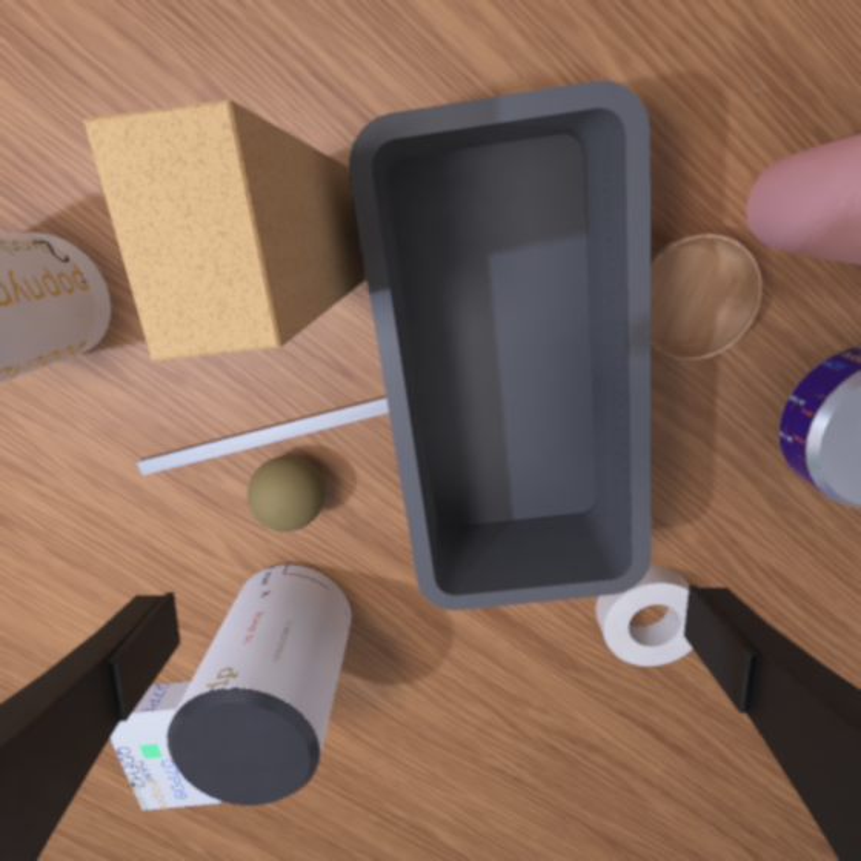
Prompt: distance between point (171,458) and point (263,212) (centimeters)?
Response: 23.0 cm.

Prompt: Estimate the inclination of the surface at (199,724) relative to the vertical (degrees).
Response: 90 deg.

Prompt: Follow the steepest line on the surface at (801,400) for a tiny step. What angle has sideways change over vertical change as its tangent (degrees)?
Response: 0 deg.

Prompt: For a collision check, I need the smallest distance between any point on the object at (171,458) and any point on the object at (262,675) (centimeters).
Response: 8.0 cm.

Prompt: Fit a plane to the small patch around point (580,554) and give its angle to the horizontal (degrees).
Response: 90 deg.

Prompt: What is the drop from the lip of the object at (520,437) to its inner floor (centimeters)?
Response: 6.8 cm.

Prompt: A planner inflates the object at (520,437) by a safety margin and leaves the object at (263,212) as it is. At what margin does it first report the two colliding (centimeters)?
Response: 1.1 cm.

